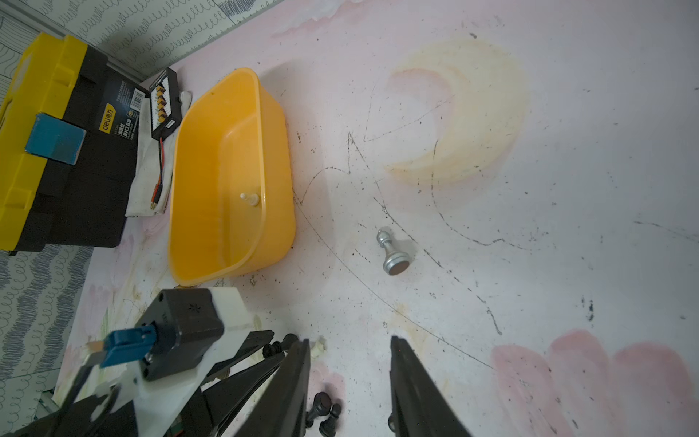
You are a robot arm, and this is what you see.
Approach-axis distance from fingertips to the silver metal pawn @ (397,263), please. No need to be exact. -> 11 cm
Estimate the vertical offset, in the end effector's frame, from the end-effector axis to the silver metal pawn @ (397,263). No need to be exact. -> down 4 cm
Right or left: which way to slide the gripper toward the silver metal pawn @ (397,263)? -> right
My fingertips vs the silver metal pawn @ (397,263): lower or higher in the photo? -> lower
